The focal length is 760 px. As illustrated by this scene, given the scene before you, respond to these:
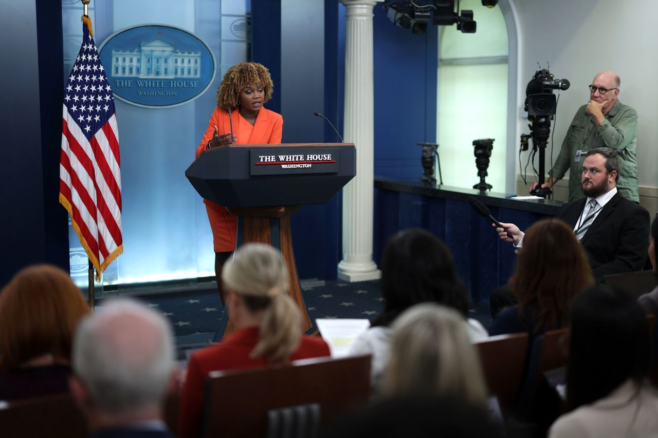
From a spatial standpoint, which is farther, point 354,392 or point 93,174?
point 93,174

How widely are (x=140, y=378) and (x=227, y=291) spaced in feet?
2.93

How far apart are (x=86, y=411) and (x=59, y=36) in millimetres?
4544

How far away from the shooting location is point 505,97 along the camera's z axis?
25.6 ft

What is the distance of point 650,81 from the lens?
6.05 m

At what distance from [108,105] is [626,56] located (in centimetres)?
414

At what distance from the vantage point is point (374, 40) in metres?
7.34

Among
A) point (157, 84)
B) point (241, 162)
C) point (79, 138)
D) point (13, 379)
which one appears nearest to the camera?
point (13, 379)

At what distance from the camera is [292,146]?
3852 millimetres

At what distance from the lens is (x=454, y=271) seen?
214 centimetres

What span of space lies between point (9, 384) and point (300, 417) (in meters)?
0.68

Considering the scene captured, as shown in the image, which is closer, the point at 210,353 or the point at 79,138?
the point at 210,353

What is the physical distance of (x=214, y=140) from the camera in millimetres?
4004

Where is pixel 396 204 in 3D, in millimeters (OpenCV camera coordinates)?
(616, -131, 6934)

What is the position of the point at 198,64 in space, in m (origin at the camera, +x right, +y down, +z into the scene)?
(-1.04, -1.23, 6.07)

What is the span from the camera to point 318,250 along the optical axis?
6.41 metres

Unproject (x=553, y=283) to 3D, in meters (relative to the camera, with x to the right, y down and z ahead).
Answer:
(0.68, 0.19, 2.29)

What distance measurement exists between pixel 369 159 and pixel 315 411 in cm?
501

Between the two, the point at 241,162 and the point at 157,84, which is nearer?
the point at 241,162

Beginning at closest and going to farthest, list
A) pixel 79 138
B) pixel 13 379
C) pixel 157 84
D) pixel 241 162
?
pixel 13 379
pixel 241 162
pixel 79 138
pixel 157 84

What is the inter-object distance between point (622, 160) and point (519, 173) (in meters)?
1.73

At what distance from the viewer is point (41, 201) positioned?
5.15 meters

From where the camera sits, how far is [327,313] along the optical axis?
556cm
